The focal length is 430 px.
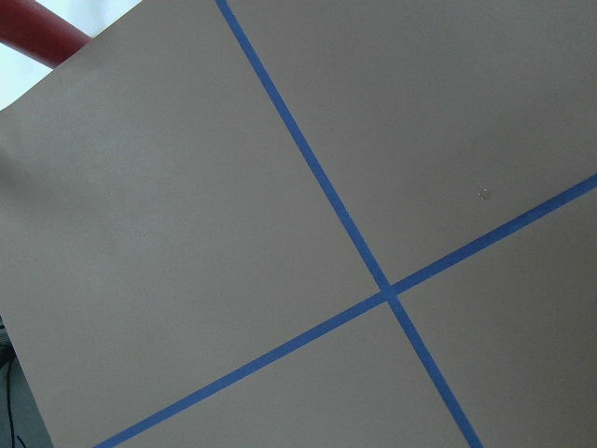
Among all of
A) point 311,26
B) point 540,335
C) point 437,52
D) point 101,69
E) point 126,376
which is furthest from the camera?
point 101,69

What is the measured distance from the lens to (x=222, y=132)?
0.443 metres

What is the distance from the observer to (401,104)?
40.0cm

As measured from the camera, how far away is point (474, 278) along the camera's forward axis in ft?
1.233

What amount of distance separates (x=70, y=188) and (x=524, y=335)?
480mm

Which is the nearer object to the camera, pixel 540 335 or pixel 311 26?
pixel 540 335

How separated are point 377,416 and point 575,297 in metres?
0.196

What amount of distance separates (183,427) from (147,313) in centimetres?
12.0

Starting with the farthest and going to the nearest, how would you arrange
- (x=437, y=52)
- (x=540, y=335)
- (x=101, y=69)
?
(x=101, y=69), (x=437, y=52), (x=540, y=335)

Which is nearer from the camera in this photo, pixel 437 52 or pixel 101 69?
pixel 437 52

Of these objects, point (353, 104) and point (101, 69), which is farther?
point (101, 69)

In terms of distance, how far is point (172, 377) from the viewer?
1.447 ft

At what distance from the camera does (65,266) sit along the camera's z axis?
1.576 feet

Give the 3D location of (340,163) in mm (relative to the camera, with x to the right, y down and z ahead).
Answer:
(39, -60, 411)

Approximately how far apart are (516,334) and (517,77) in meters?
0.221

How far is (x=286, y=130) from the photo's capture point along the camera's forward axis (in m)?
0.426

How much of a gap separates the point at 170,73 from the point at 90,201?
0.165 metres

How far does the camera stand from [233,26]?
1.462 ft

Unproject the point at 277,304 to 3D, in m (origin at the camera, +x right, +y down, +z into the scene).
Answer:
(-0.021, 0.075, 0.418)

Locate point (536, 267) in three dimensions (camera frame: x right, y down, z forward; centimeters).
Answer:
(20.0, 3.4, 36.4)

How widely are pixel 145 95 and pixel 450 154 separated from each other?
321mm

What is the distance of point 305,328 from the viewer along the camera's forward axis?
0.410m

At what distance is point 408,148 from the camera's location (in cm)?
39.6
